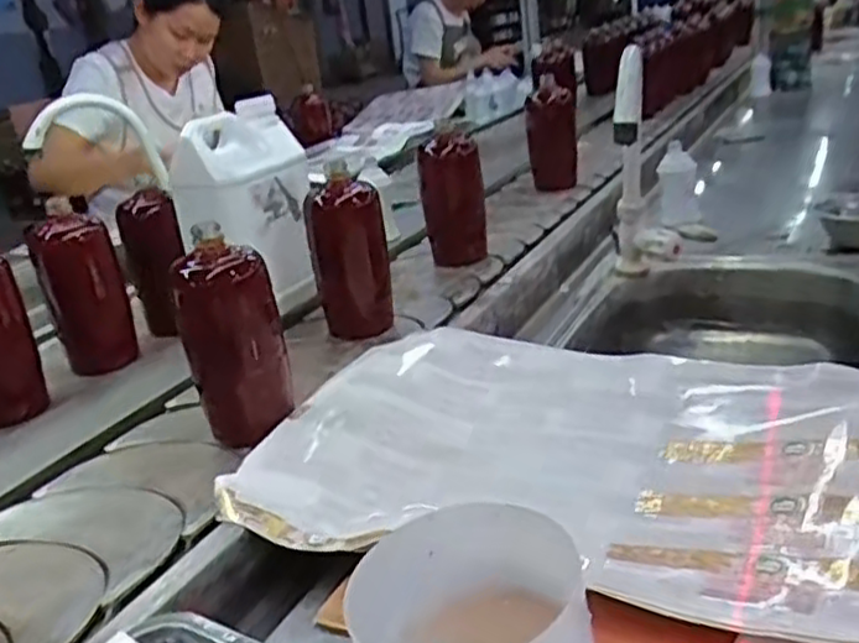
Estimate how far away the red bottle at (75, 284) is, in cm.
92.7
